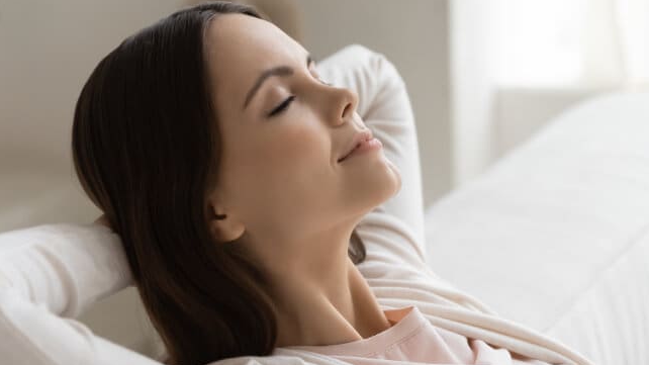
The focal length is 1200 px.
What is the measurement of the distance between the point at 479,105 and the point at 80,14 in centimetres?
100

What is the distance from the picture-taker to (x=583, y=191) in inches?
68.9

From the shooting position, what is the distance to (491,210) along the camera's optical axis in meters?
1.68

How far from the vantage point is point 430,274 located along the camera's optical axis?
4.09 feet

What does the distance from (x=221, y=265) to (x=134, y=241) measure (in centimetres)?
8

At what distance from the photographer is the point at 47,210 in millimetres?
2834

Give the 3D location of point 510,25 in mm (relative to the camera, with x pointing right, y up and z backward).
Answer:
(421, 355, -2732)

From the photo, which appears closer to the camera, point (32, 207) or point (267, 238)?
point (267, 238)

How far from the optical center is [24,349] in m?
0.76

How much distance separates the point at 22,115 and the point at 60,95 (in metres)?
0.13

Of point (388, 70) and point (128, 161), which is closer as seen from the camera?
point (128, 161)

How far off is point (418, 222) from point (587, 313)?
0.29 metres

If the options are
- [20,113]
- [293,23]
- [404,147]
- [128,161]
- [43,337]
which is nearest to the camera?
[43,337]

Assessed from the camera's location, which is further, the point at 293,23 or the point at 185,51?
the point at 293,23

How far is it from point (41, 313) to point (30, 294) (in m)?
0.04

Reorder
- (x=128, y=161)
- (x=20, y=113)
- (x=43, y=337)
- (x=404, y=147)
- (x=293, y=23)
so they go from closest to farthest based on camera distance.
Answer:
1. (x=43, y=337)
2. (x=128, y=161)
3. (x=404, y=147)
4. (x=293, y=23)
5. (x=20, y=113)

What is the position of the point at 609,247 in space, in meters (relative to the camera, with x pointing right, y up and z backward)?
(0.38, -0.09, -1.61)

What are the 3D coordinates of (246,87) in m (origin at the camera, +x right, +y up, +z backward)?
(-0.06, 0.08, -0.97)

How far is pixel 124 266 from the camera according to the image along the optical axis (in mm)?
943

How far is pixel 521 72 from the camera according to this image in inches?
110

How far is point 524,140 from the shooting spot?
2743 mm

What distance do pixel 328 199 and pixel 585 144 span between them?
3.44 feet

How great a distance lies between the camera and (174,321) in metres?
0.98
